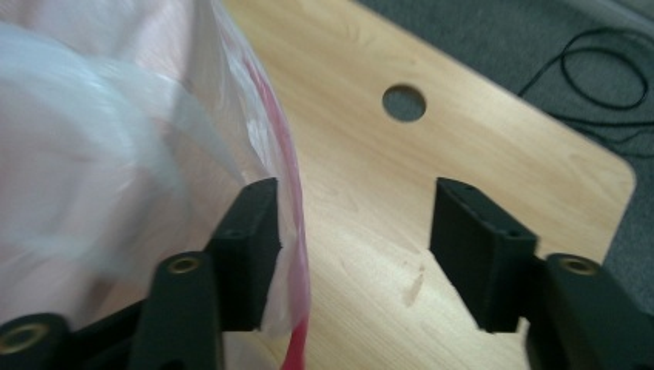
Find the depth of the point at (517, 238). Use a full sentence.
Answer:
In this image, the depth of the point at (517, 238) is roughly 70 mm.
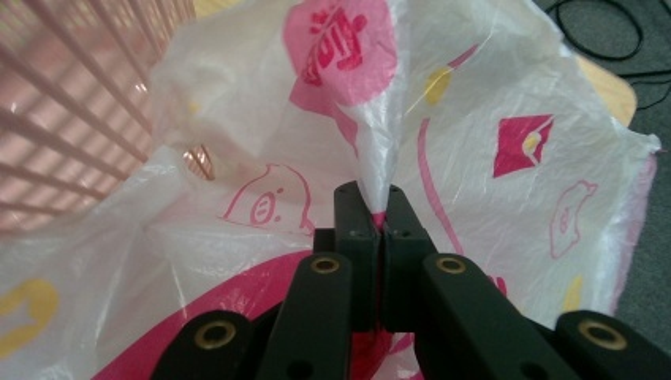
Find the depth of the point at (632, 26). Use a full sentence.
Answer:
In this image, the depth of the point at (632, 26) is roughly 1167 mm.
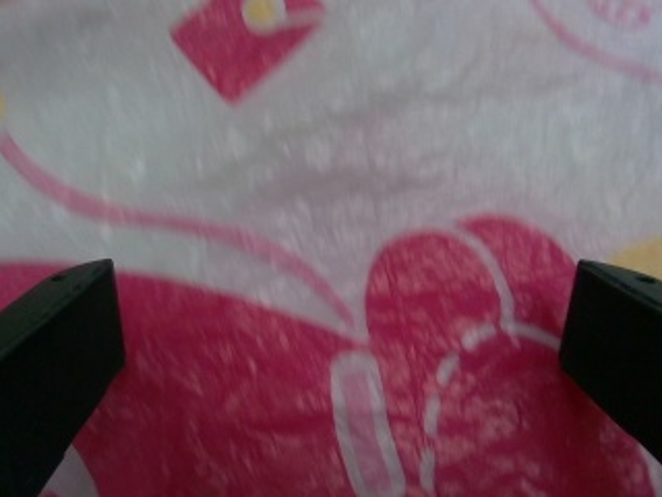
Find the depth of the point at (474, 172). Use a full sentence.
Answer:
In this image, the depth of the point at (474, 172) is roughly 118 mm.
